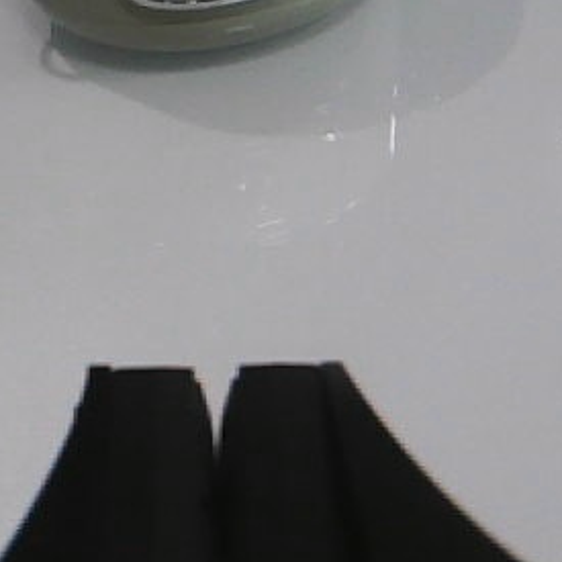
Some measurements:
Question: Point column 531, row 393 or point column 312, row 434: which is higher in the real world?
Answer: Of point column 531, row 393 and point column 312, row 434, point column 312, row 434 is higher.

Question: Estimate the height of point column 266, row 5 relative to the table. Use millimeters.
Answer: Point column 266, row 5 is 42 mm above the table.

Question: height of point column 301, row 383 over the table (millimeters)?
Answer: Point column 301, row 383 is 226 mm above the table.

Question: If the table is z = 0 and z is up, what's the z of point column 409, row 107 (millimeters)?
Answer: Measured up from the table, point column 409, row 107 is at 0 mm.

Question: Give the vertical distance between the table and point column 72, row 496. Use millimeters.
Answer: Measured up from the table, point column 72, row 496 is at 237 mm.

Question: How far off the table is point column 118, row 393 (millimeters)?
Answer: Relative to the table, the height of point column 118, row 393 is 230 mm.

